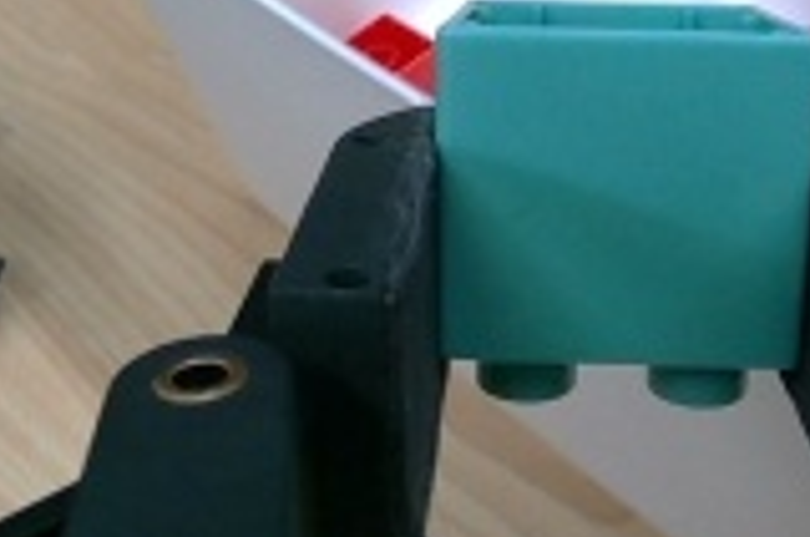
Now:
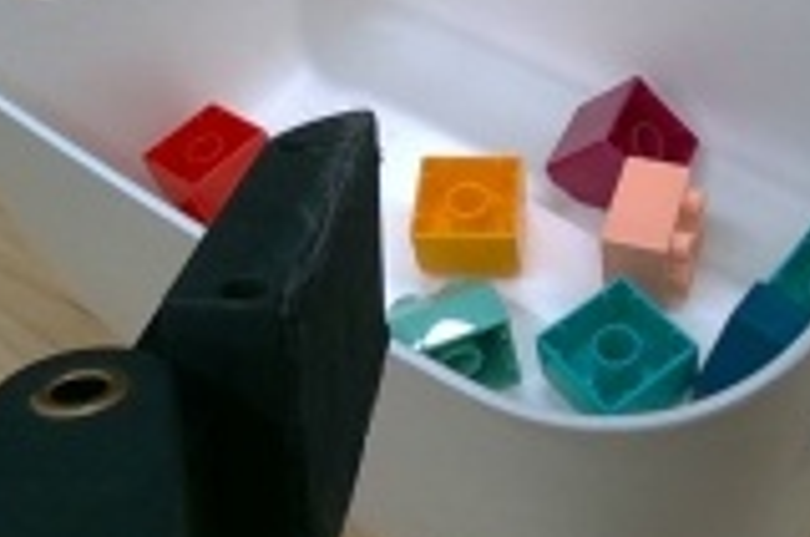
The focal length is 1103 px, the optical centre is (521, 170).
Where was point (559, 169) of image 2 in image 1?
hidden
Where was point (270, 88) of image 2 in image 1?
[437, 2]
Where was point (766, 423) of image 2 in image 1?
out of view
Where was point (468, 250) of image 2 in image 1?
hidden
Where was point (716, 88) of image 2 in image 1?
out of view
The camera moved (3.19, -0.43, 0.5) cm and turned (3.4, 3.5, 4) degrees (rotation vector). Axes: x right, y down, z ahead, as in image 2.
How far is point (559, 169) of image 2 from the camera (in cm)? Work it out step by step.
Match in image 1: hidden, so can't triangulate
Depth ≈ 35.2 cm
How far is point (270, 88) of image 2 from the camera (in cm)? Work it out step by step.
Match in image 1: (437, 2)
Lens distortion: small
Without the rotation = (437, 2) rotated by (-3.4, -3.5, -4) degrees = (360, 76)
Disparity in x = 360 - 270 = 90 px
Pixels from centre = 360 - 521 = -161 px
Depth = (focal length × move right - pixels from centre × move ahead) / disparity = (1103 × 3.19 - (-161) × 0.5) / 90 = (3518.57 - (-80.5)) / 90 = 3599.07 / 90 = 40.0 cm
